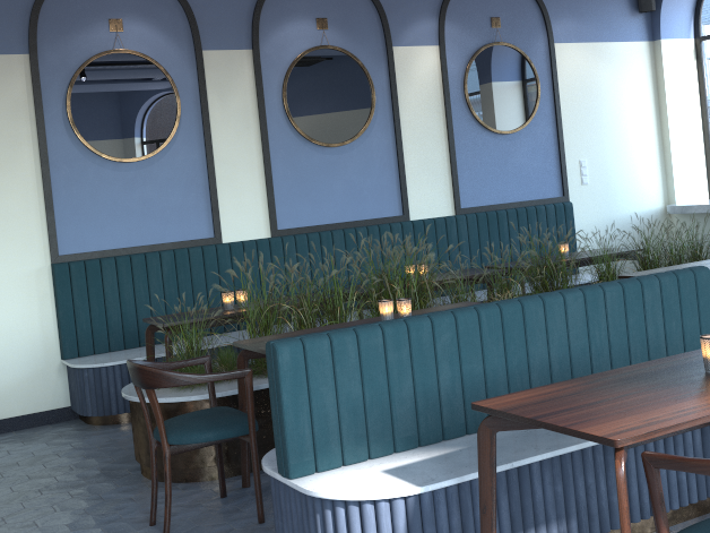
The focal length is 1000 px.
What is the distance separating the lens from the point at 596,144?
970 cm

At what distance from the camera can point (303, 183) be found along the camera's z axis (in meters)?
8.32

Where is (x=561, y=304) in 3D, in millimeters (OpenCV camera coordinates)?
(875, 163, 4223)

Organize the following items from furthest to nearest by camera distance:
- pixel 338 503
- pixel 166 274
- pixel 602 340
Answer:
1. pixel 166 274
2. pixel 602 340
3. pixel 338 503

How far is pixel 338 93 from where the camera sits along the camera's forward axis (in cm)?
843

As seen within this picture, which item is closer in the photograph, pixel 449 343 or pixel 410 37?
pixel 449 343

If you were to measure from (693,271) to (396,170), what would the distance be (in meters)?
4.38

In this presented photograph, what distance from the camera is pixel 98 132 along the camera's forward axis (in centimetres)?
755

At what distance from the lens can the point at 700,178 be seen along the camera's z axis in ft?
33.5

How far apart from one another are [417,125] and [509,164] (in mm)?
1039

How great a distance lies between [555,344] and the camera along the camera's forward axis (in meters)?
4.21

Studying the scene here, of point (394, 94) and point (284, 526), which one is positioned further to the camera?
point (394, 94)

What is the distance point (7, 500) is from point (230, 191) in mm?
3210

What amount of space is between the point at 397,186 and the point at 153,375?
4.52 m

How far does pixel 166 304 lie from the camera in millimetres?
7759

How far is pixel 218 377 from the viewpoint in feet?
15.0

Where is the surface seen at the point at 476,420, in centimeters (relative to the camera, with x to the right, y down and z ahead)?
(49, 61, 404)

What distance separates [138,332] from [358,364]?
4.21 m

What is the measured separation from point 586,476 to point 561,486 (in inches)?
5.1

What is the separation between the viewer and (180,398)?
5.40 metres

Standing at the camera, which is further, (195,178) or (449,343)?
(195,178)

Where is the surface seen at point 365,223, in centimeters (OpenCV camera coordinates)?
(9, -37, 856)

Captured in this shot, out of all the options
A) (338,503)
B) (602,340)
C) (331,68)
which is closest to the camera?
(338,503)
